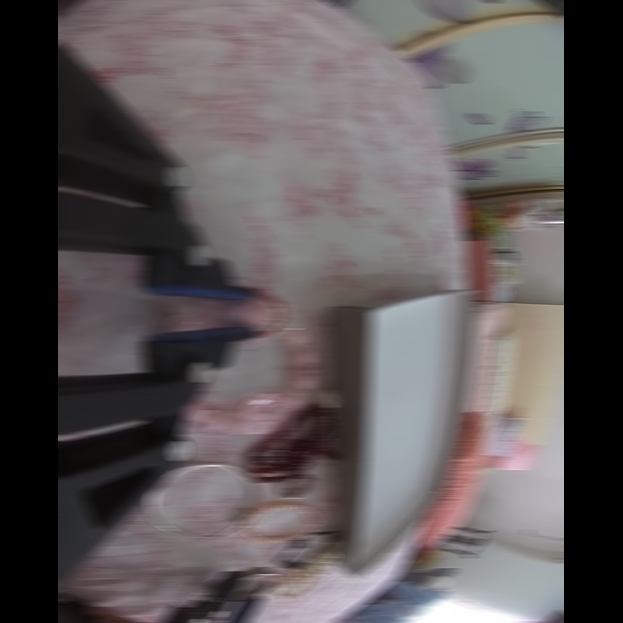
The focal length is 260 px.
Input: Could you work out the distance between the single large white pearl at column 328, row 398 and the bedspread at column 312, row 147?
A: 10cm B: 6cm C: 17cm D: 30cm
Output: C
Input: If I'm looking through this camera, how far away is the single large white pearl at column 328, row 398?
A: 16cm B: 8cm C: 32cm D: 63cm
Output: A
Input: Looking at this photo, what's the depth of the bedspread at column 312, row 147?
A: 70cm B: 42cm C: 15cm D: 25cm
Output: C
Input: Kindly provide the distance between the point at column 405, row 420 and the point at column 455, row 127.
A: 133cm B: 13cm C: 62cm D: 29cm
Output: A
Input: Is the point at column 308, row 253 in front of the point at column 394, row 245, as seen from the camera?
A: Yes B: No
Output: A
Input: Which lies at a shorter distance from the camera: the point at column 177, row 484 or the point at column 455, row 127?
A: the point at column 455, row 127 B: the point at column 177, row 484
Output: B
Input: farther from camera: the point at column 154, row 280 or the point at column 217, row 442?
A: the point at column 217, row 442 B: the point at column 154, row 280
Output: A
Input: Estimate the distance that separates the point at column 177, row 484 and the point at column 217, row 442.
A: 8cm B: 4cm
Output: B
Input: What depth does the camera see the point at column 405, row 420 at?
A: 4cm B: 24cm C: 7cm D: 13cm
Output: B
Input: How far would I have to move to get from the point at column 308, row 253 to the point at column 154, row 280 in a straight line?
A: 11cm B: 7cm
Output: A
